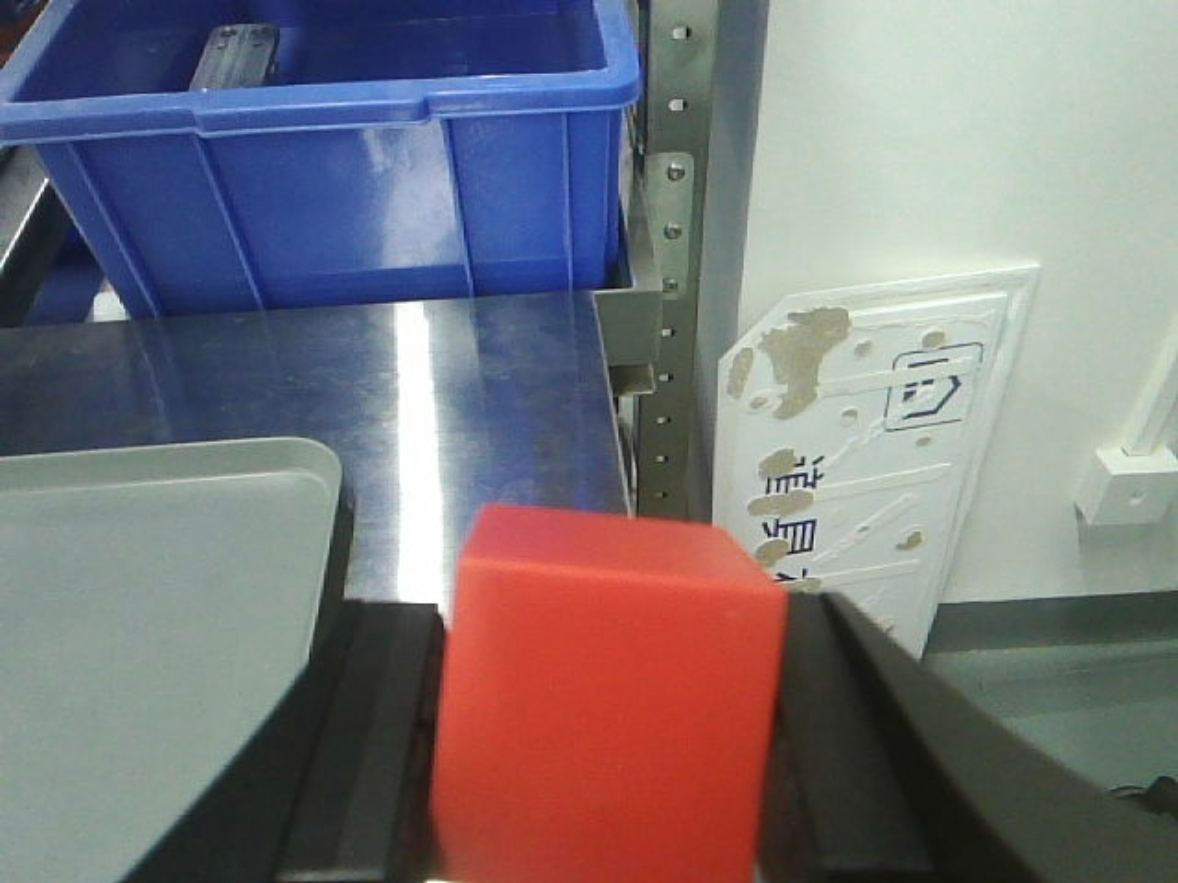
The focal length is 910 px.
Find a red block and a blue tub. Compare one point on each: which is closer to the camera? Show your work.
Red block: pixel (615, 642), depth ~ 8.5 cm
Blue tub: pixel (427, 146), depth ~ 50.8 cm
Compare the depths: 8.5 < 50.8
Closer to the camera: red block
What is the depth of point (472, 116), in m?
0.492
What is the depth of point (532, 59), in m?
0.780
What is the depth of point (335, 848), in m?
0.071
